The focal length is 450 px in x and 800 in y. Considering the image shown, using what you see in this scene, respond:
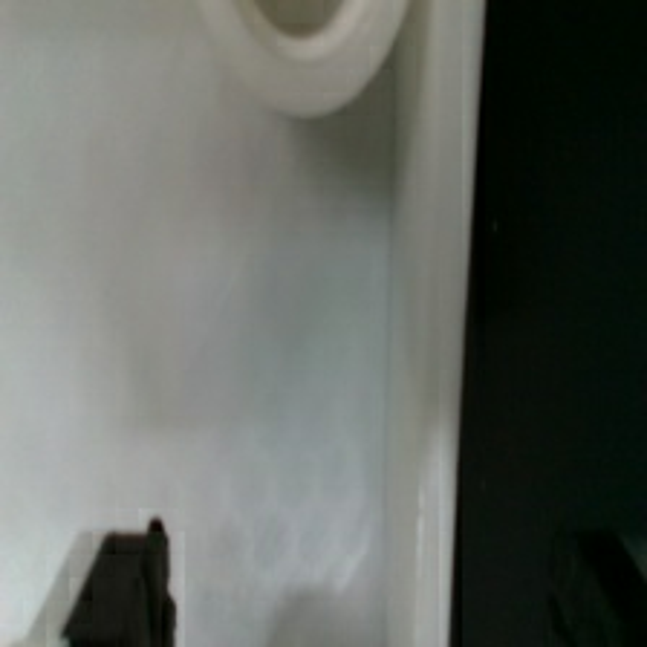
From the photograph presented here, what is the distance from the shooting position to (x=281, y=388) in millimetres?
105

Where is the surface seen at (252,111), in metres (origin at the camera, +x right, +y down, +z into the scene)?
(-0.016, -0.024, 0.095)

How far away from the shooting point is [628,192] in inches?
4.19

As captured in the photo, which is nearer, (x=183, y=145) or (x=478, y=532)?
(x=183, y=145)

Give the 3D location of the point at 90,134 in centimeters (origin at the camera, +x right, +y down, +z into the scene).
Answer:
(-4.8, -2.1, 9.3)

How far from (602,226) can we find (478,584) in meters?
0.060

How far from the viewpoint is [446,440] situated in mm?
114

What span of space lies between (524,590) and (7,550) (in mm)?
129

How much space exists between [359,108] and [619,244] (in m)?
0.065

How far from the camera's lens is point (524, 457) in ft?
0.385

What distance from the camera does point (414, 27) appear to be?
9.5 centimetres

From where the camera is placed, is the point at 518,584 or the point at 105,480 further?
the point at 518,584

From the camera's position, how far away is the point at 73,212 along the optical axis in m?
0.095

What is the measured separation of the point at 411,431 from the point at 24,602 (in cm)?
9.4

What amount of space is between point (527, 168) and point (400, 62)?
0.033 meters

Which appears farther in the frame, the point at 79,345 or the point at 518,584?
the point at 518,584

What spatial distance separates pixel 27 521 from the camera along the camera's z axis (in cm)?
10.4

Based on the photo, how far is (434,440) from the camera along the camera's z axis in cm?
11.2

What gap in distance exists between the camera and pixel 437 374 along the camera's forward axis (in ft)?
0.360

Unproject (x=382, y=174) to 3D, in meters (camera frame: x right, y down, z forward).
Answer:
(0.012, -0.018, 0.100)

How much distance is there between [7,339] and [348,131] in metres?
0.078
